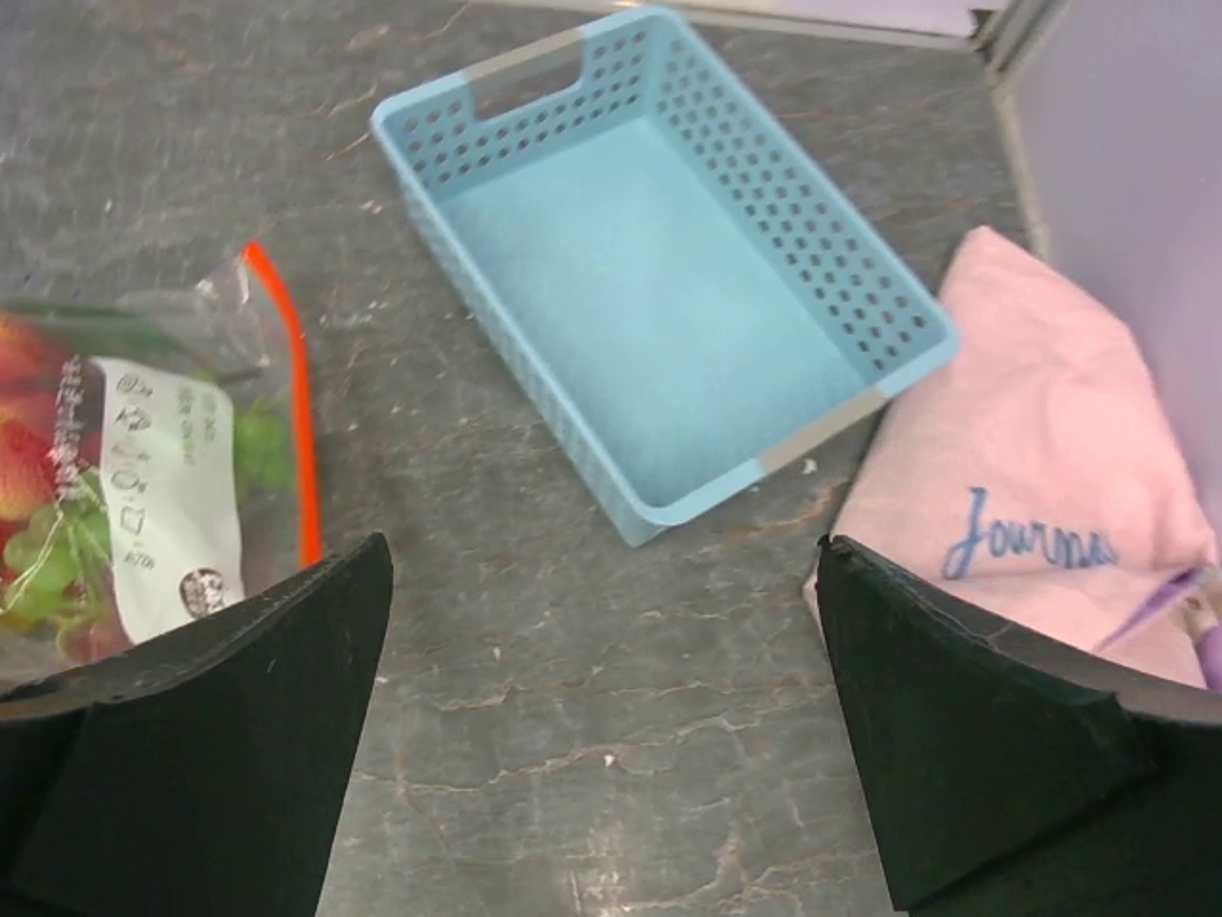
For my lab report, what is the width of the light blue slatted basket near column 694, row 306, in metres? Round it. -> 0.21 metres
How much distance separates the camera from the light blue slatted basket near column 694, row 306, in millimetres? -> 483 millimetres
